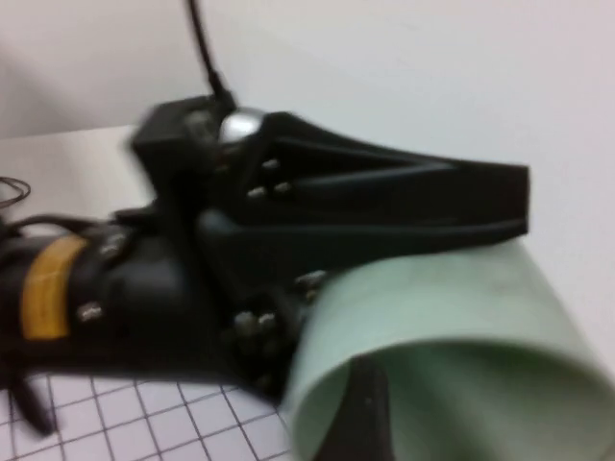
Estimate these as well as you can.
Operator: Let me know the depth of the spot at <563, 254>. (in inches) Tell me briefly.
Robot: Approximately 23.6 inches.
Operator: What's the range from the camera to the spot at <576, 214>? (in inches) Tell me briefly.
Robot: Approximately 22.6 inches.
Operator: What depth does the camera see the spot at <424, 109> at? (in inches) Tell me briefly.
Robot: 28.6 inches, roughly.
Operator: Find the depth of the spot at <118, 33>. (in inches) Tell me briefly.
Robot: 45.6 inches.
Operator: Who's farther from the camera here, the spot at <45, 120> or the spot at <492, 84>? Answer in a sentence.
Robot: The spot at <45, 120> is the more distant one.
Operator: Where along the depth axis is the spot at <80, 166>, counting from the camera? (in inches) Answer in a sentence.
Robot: It's 40.6 inches away.
